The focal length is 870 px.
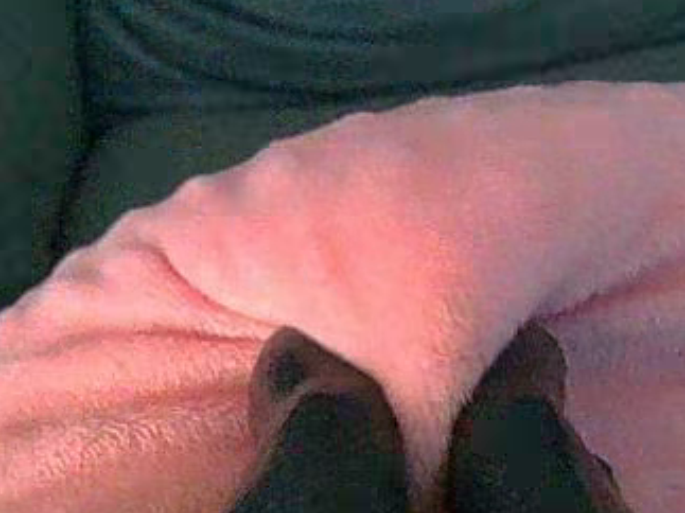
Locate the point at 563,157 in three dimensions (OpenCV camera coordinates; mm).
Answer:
(27, -12, 105)

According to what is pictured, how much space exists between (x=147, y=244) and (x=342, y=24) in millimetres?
365

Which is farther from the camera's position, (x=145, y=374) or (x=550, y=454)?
(x=145, y=374)

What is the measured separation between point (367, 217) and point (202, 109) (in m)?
0.412

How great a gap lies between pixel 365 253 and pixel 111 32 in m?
0.436

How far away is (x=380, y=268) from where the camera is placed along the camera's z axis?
3.62 inches

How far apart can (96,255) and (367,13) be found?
364mm

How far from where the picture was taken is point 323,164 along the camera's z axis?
0.112 meters

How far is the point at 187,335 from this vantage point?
115 mm

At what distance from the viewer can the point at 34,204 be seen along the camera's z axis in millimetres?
368

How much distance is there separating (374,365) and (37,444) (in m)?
0.050

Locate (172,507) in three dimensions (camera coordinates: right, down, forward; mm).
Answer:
(-20, 29, 98)

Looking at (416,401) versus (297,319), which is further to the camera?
(297,319)

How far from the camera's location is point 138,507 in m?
0.098

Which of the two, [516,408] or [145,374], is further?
[145,374]

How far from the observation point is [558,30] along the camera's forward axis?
1.617 ft

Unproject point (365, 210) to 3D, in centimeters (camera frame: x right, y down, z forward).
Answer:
(0.3, -0.5, 10.0)

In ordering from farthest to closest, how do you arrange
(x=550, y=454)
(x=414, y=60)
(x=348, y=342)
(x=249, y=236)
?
(x=414, y=60) → (x=249, y=236) → (x=348, y=342) → (x=550, y=454)

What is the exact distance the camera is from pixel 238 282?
0.111 metres

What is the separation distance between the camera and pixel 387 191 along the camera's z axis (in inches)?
3.98

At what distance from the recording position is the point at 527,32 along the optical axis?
489 mm

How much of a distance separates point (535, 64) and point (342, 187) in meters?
0.419

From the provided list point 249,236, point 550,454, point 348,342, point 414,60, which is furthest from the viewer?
point 414,60
